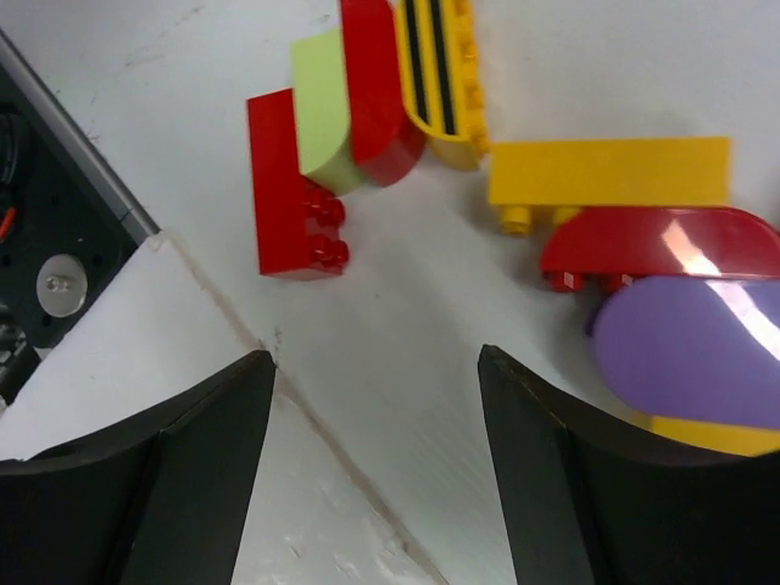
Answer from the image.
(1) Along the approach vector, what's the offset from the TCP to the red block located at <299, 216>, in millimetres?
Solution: 45 millimetres.
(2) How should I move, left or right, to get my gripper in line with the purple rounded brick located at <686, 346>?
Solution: Right.
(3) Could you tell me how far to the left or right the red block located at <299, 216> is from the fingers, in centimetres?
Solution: Left: 2.6 centimetres.
